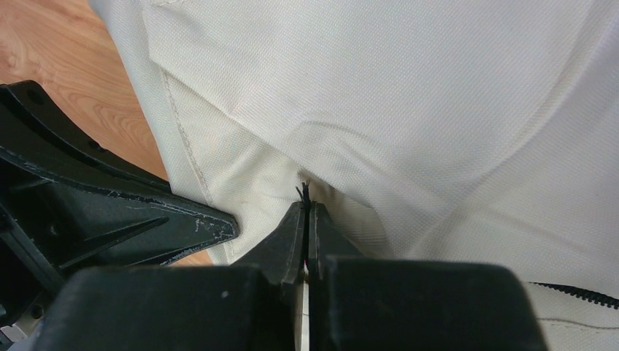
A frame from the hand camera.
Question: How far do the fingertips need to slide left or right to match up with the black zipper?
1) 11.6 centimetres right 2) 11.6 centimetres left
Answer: 1

